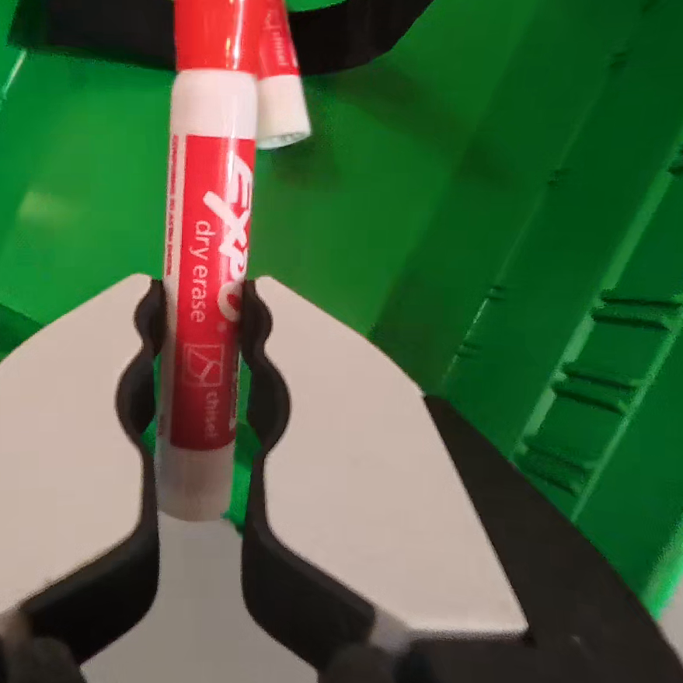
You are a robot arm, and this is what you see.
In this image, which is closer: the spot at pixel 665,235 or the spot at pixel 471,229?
It's the spot at pixel 665,235.
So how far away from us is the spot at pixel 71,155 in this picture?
The spot at pixel 71,155 sits about 19.6 cm away.
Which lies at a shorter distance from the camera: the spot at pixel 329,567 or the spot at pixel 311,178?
The spot at pixel 329,567 is closer.
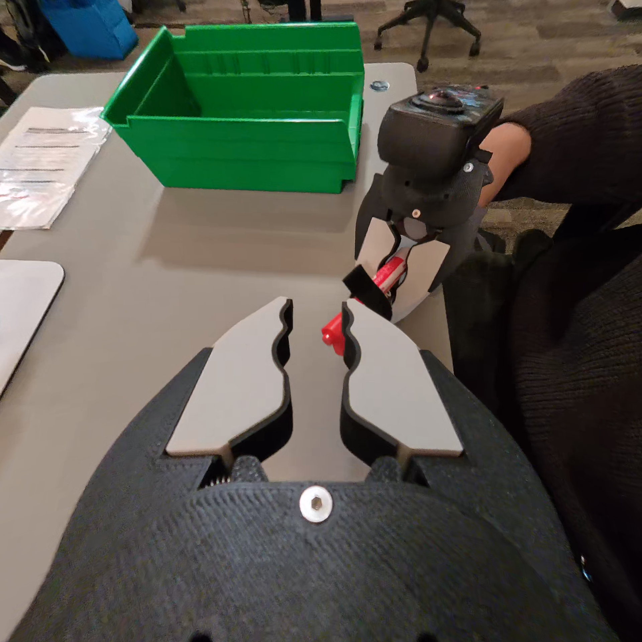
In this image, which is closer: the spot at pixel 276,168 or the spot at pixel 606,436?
It's the spot at pixel 606,436.
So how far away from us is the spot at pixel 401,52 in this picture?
The spot at pixel 401,52 sits about 183.1 cm away.
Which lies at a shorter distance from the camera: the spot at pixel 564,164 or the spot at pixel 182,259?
The spot at pixel 564,164 is closer.
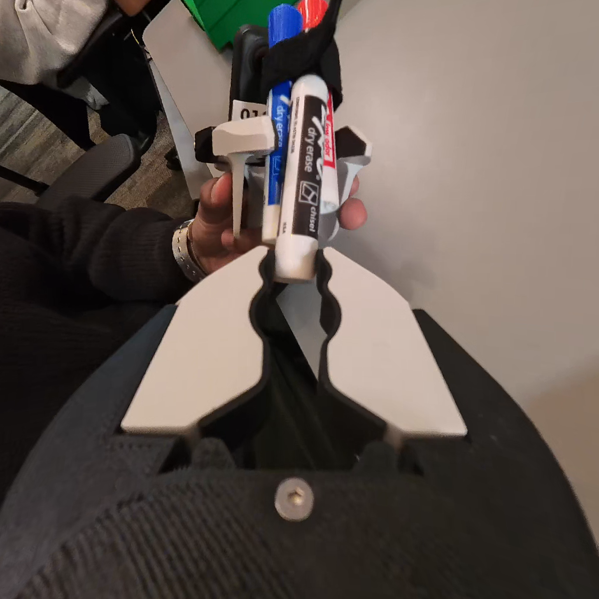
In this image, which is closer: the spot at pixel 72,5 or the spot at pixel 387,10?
It's the spot at pixel 387,10.
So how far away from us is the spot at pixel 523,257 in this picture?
The spot at pixel 523,257 sits about 22.6 cm away.
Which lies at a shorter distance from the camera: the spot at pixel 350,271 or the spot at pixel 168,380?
The spot at pixel 168,380 is closer.
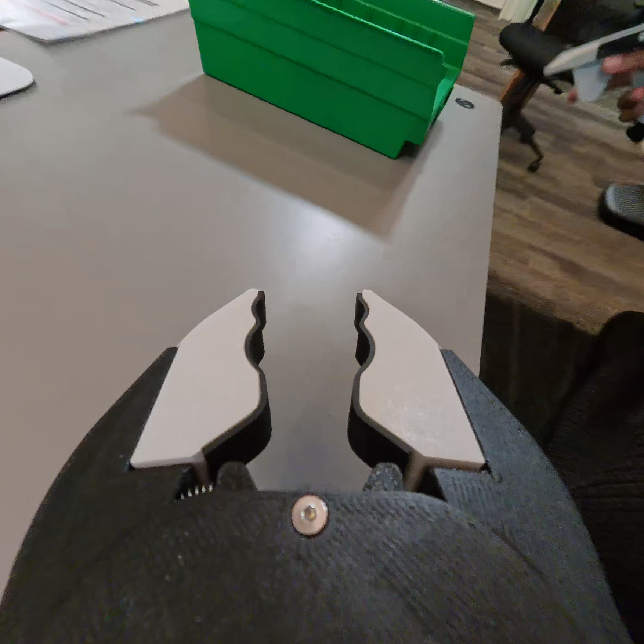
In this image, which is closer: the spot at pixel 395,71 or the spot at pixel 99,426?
It's the spot at pixel 99,426.
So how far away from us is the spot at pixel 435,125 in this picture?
The spot at pixel 435,125 sits about 41.5 cm away.
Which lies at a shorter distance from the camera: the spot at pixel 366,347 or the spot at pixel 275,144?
The spot at pixel 366,347 is closer.
